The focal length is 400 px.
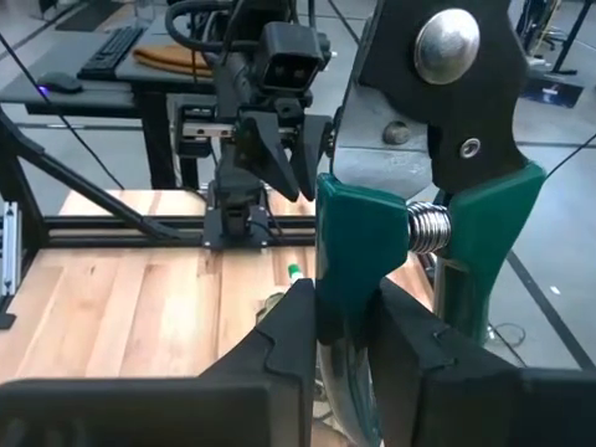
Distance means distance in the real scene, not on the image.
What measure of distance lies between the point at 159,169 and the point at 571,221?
246.2 centimetres

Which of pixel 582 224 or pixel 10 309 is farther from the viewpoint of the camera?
pixel 582 224

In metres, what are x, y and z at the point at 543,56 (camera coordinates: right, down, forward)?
(2.871, -1.954, 4.659)

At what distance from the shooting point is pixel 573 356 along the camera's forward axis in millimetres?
1690

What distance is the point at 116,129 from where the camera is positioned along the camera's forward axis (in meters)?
2.809

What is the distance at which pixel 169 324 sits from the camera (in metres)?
0.641

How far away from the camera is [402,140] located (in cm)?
8.1

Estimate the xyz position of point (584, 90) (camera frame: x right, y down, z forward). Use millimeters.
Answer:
(3102, -1446, 4306)

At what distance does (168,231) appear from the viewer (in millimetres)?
767

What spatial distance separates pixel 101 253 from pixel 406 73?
778 mm

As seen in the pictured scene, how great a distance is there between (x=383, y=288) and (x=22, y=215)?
775 millimetres

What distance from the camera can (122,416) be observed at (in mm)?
35

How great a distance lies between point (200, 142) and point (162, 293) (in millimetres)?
409

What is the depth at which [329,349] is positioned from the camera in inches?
4.00

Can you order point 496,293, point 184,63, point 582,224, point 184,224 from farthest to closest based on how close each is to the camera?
point 582,224
point 496,293
point 184,63
point 184,224

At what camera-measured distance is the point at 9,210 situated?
66.9 cm

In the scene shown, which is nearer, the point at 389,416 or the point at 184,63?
the point at 389,416

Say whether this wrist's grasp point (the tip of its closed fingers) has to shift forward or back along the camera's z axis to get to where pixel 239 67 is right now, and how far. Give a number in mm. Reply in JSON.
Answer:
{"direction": "forward", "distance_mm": 245}

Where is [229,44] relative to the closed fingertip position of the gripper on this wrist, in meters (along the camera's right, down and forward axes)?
(-0.069, -0.171, 0.230)

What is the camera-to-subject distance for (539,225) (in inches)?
95.01

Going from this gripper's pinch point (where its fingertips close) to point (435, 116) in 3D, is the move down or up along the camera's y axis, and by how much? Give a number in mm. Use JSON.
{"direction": "up", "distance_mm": 40}

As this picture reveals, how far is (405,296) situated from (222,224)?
0.704 meters

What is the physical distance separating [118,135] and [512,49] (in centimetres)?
301.8

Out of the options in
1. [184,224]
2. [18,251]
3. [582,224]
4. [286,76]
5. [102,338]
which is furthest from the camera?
[582,224]

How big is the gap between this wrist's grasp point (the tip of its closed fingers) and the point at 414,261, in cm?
73.3

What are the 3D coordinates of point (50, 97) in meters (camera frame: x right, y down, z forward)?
(-0.662, -0.337, 1.070)

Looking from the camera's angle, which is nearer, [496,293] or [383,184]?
[383,184]
